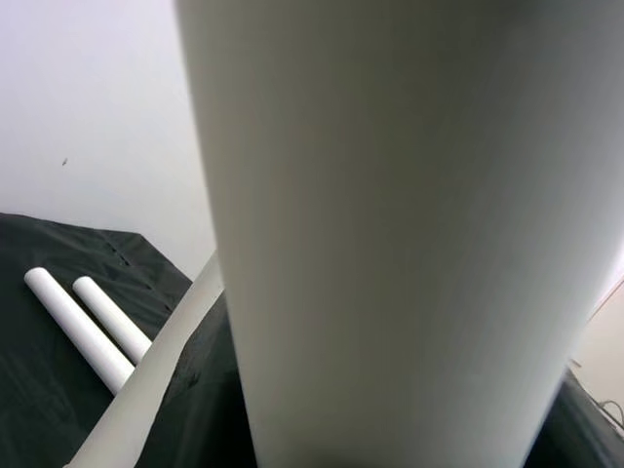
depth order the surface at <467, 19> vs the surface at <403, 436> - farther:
the surface at <403, 436>
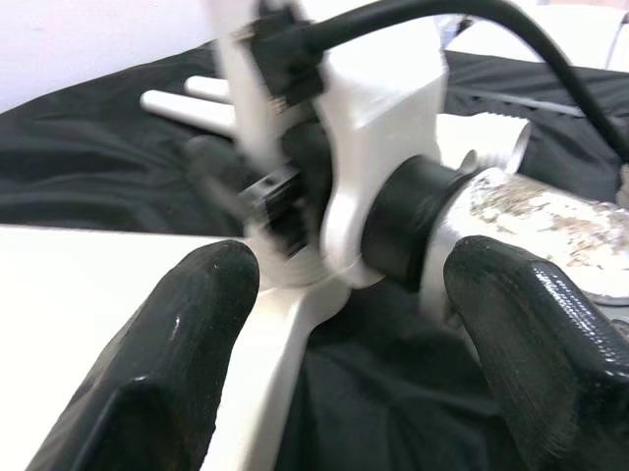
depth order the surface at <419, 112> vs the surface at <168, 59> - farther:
the surface at <168, 59>
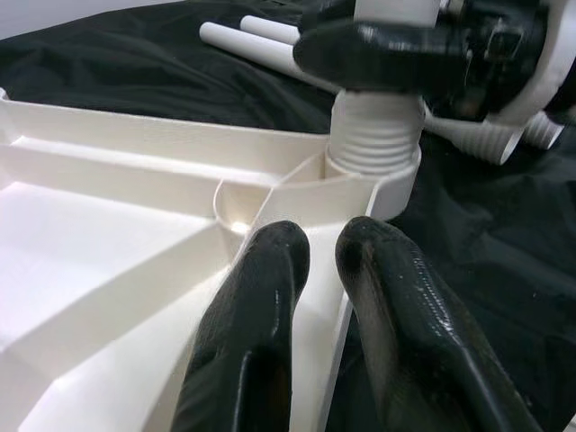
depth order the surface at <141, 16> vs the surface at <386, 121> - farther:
the surface at <141, 16>
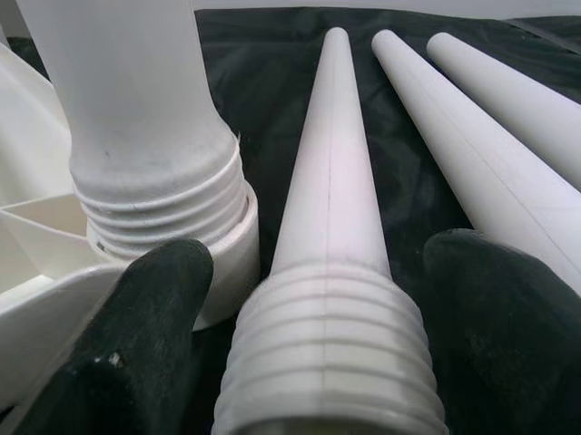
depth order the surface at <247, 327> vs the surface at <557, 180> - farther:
the surface at <557, 180>
